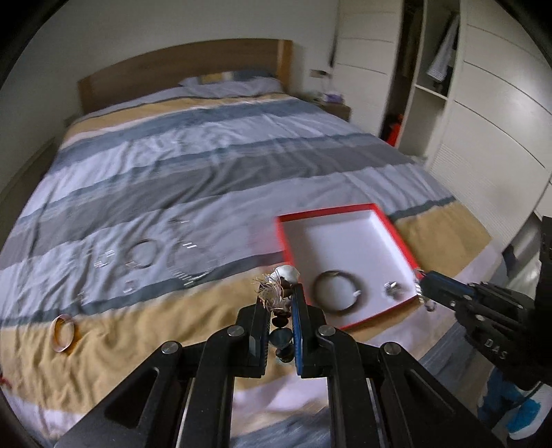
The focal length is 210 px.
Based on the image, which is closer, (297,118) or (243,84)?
(297,118)

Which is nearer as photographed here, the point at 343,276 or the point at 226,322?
the point at 226,322

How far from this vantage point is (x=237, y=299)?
28.2cm

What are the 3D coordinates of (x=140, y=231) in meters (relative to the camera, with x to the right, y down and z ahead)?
(-0.276, -0.007, 0.355)

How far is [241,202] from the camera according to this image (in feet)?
1.423

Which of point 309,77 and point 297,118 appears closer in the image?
point 297,118

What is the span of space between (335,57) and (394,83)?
2.552 feet

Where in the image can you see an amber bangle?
[63,333]

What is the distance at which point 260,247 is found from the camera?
0.357 meters

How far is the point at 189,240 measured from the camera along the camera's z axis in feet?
1.161

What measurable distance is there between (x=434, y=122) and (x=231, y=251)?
2017 millimetres

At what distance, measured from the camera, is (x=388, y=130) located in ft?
4.831

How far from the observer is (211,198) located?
0.436 meters

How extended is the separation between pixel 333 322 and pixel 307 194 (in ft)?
0.920

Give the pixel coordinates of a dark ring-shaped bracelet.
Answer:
(340, 293)

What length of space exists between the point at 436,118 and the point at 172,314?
7.104ft

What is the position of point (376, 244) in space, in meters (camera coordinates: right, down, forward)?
(0.184, 0.018, 0.380)

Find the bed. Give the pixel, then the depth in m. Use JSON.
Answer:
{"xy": [206, 172], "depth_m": 0.509}

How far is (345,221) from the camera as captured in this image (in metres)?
0.409

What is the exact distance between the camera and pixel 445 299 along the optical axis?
0.405 ft
